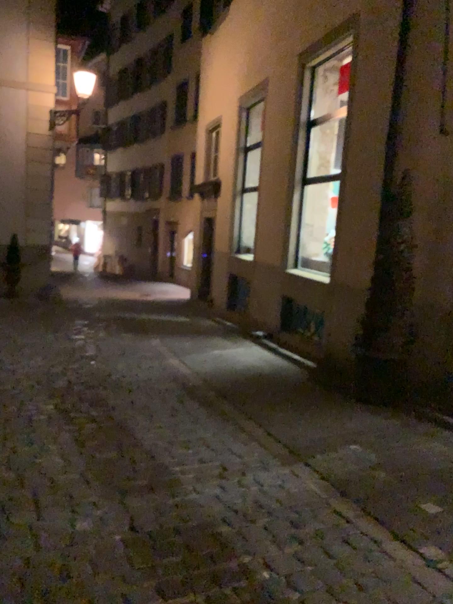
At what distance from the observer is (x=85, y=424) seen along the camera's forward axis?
3768mm

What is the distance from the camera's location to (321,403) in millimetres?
4727

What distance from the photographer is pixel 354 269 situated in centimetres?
499

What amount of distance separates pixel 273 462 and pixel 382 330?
193 centimetres

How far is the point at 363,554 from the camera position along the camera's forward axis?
7.94ft

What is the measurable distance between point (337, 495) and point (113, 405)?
2.09 metres

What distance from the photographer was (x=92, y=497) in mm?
2709

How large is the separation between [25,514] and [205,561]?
93cm

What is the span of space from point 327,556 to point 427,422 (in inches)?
87.4

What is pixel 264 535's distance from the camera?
8.22 feet

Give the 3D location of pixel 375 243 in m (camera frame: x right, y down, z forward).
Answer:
(1.41, -0.49, 4.78)

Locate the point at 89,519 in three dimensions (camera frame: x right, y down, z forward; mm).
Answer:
(-673, 1108, 2504)

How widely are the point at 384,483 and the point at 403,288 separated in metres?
2.12

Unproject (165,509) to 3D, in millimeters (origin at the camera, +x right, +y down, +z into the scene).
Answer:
(-319, 1130, 2666)

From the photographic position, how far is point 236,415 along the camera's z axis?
172 inches

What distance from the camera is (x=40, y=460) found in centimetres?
309

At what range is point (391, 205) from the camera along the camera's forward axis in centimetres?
468
